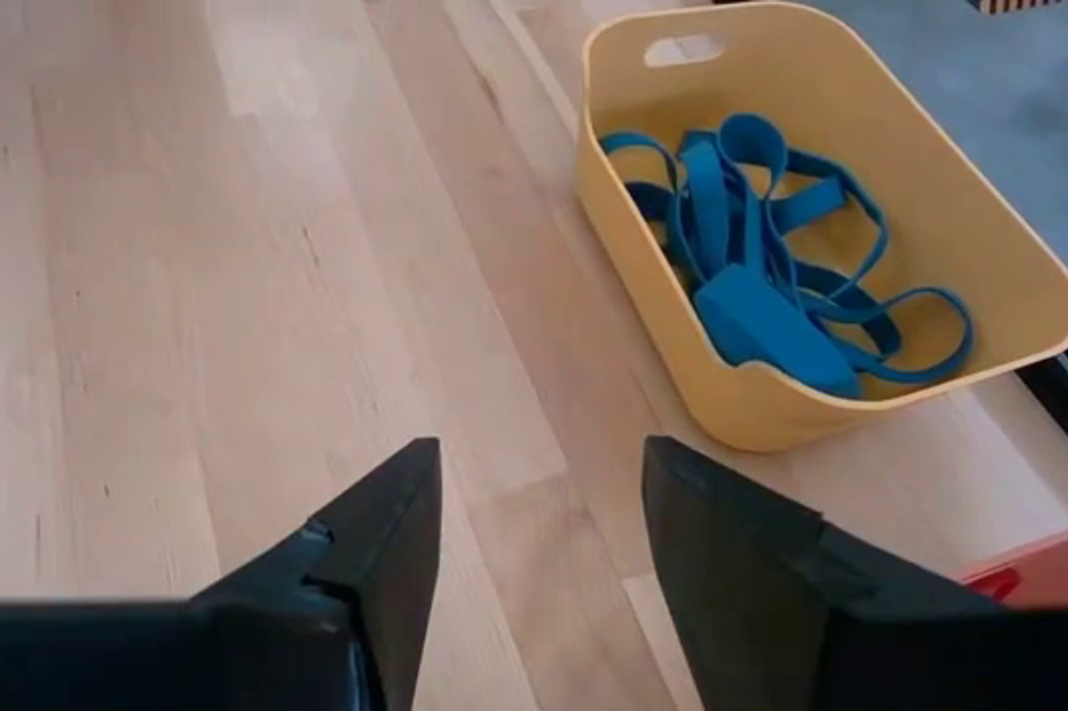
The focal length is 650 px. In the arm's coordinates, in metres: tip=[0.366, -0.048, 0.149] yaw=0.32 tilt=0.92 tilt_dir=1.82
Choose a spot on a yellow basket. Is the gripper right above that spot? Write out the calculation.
Yellow basket: at (781, 63)
Going straight down, the gripper lands at: (468, 625)
Gap right in the image ≈ 0.150 m
Gap up in the image ≈ 0.260 m
Image right, in the arm's axes = (cos(yaw), sin(yaw)) = (cos(0.32), sin(0.32)) = (0.949, 0.315)
Image up, in the arm's axes = (-sin(yaw), cos(yaw)) = (-0.315, 0.949)
Move = gap right × image right + gap up × image up = 0.150 × (0.949, 0.315) + 0.260 × (-0.315, 0.949) = (0.060, 0.294) m
Goal = tip + move = (0.366, -0.048) + (0.060, 0.294) = (0.426, 0.246) m
Length of the move = √(0.060² + 0.294²) = 0.300 m
Lined up (within 0.02 m)? 0.300 ≥ 0.02, so no
